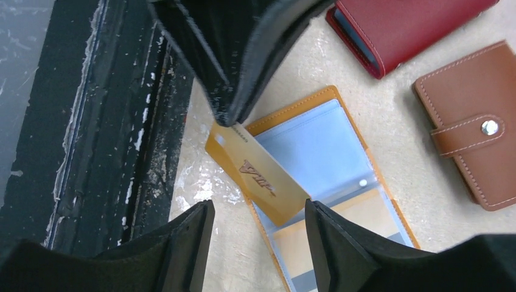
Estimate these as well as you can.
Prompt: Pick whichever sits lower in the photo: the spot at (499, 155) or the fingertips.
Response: the fingertips

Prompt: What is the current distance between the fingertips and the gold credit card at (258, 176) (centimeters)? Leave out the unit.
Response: 3.7

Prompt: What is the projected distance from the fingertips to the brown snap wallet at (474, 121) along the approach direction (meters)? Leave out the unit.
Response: 0.059

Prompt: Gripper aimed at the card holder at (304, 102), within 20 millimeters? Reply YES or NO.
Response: NO

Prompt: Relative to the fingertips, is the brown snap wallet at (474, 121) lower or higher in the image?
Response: higher

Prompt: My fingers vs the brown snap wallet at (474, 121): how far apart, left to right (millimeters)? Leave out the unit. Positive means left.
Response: -149

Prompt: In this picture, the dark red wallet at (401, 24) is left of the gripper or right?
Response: right

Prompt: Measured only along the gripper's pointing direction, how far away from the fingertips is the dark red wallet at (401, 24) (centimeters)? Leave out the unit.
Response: 12.0

